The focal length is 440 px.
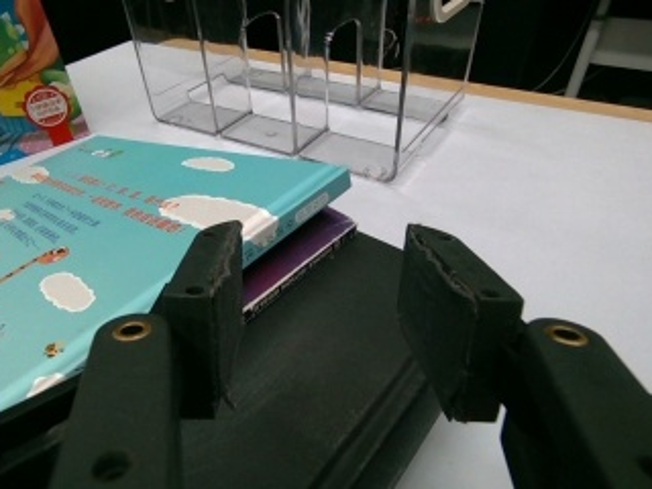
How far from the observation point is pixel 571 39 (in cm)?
165.8

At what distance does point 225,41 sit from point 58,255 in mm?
231

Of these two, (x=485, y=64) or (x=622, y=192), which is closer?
(x=622, y=192)

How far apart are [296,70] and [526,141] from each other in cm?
18.1

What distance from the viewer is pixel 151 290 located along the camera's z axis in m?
0.14

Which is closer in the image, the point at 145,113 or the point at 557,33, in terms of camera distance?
the point at 145,113

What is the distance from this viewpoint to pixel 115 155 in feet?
0.91

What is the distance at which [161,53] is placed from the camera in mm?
356

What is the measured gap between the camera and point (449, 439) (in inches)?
6.81

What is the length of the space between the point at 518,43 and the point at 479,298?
1.70 meters

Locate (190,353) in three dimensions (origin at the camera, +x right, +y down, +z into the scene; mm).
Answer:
(-23, 18, 72)

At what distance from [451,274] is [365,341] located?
0.08m

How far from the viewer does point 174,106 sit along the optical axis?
38.9cm

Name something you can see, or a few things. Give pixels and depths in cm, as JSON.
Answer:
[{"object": "purple book", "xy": [304, 249], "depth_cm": 19.0}]

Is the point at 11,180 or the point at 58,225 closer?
the point at 58,225

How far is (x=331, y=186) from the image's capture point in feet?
0.61

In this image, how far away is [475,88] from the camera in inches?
17.39

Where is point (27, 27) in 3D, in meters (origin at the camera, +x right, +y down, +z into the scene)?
(-0.227, -0.165, 0.315)
